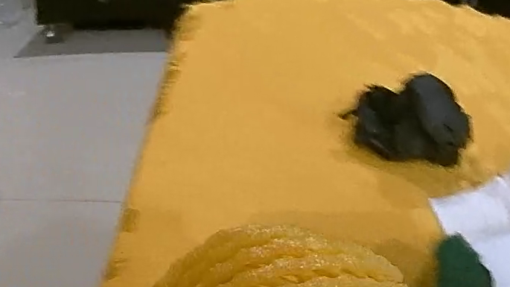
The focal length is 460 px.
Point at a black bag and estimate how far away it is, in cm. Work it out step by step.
Position in the image: (418, 120)
Opposite edges: (403, 160), (412, 77)
Size in pixels = √((412 - 403)² + (160 - 77)²) = 83 px
Real size ≈ 5.4 cm
Distance from the camera = focal length × real size / size in pixels = 460 × 5.4 / 83 = 29.9 cm
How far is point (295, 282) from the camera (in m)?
0.10
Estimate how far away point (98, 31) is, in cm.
137.2
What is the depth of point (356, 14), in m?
0.51
